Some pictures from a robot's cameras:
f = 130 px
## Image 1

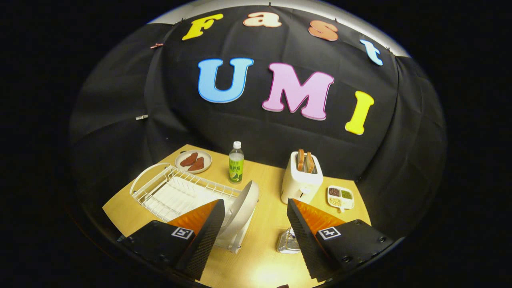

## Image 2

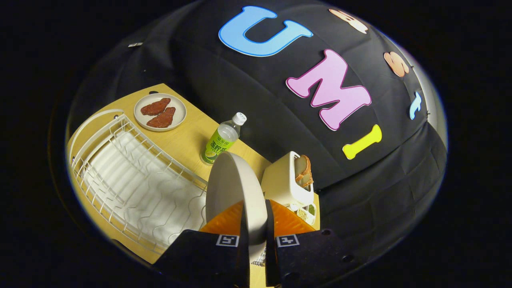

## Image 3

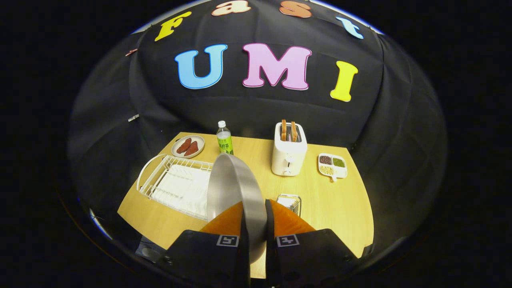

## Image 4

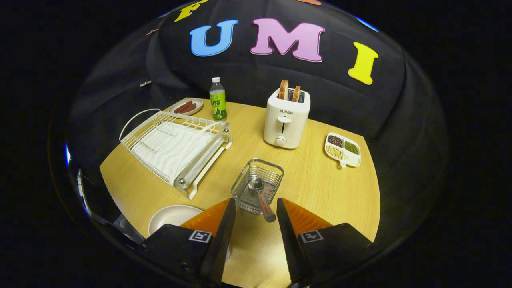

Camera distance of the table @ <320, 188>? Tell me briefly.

30.0cm, roughly.

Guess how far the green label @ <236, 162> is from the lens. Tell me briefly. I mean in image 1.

The camera is 46.9cm from the green label @ <236, 162>.

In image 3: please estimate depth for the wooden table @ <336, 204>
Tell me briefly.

Its depth is about 38.9cm.

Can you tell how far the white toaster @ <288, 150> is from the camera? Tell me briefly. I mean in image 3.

Around 42.5cm.

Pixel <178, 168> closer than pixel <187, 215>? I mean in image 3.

No.

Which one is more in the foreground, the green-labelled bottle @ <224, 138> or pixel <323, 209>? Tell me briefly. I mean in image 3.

Pixel <323, 209> is nearer the lens.

